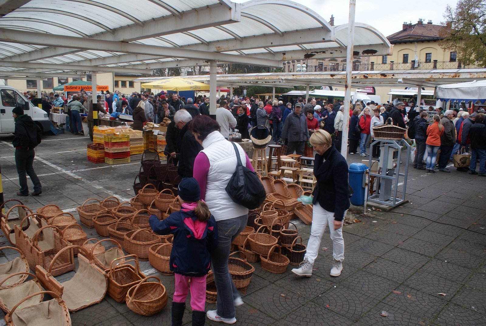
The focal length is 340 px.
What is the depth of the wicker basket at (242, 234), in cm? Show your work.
Opposite edges: (252, 226), (235, 244)
Actual size ≈ 33.1 cm
Apparent size = sqrt((252 - 235)^2 + (244 - 226)^2) = 25 px
Depth = focal length * actual size / apparent size = 340 * 33.1 / 25 = 450.2 cm
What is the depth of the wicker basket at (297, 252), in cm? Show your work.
Opposite edges: (298, 235), (297, 265)
Actual size ≈ 37.3 cm
Apparent size = sqrt((298 - 297)^2 + (265 - 235)^2) = 30 px
Depth = focal length * actual size / apparent size = 340 * 37.3 / 30 = 422.7 cm
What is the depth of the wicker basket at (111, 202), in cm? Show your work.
Opposite edges: (103, 207), (117, 198)
Actual size ≈ 28.0 cm
Apparent size = sqrt((117 - 103)^2 + (207 - 198)^2) = 17 px
Depth = focal length * actual size / apparent size = 340 * 28.0 / 17 = 560.0 cm
